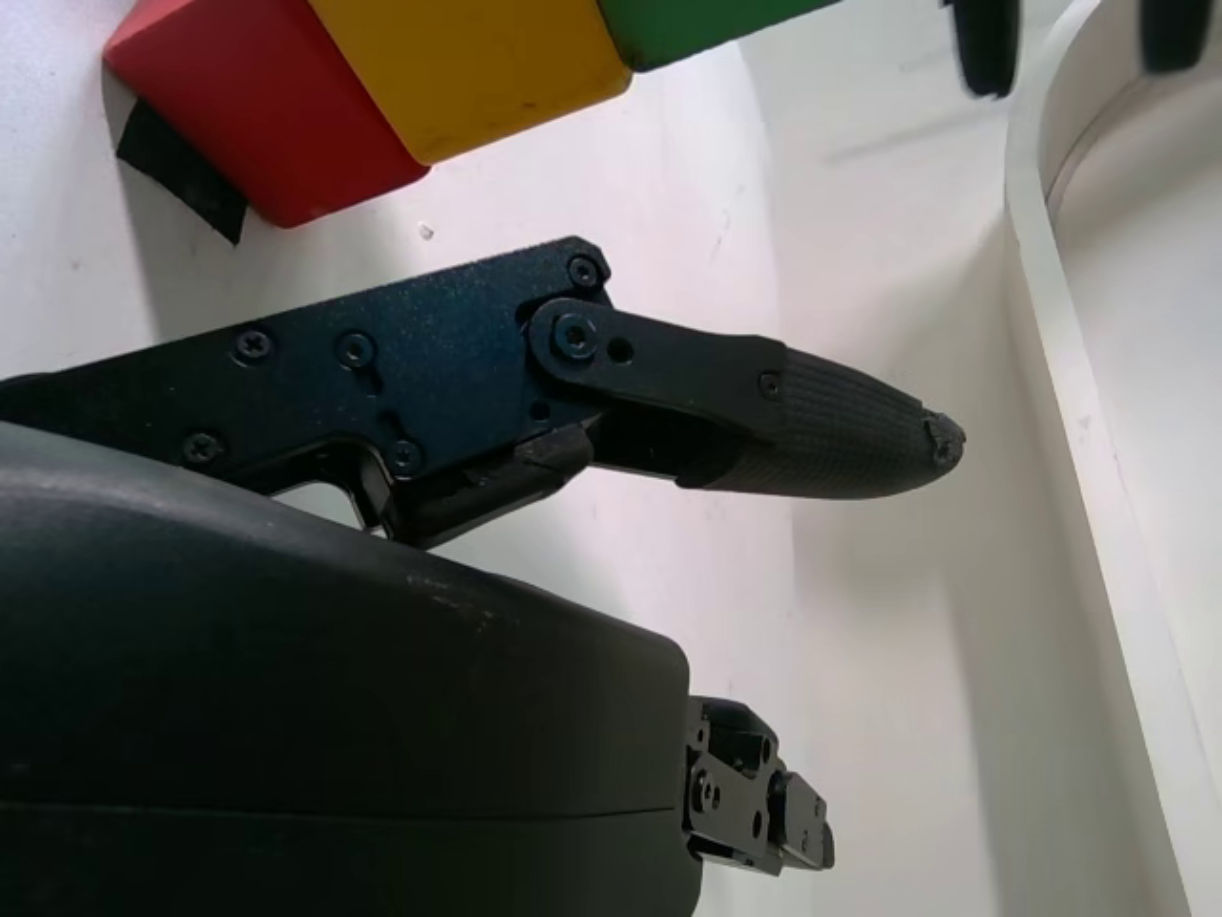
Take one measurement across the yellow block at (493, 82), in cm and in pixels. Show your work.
Real size ≈ 5.2 cm
Edge pixels: (361, 82), (629, 82)
Apparent size = 629 - 361 = 268 px
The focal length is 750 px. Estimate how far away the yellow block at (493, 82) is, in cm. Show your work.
Distance = focal length * real size / apparent size = 750 * 5.2 / 268 = 14.6 cm
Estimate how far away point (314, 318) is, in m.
0.081
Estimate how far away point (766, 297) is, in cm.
69.2
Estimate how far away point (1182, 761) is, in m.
0.472
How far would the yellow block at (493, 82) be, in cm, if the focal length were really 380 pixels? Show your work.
Distance = focal length * real size / apparent size = 380 * 5.2 / 268 = 7.4 cm
